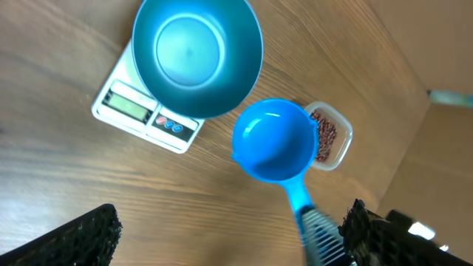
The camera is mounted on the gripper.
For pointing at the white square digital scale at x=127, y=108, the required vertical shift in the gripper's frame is down.
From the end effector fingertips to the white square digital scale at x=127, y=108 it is 12 in.
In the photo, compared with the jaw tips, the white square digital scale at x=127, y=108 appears higher.
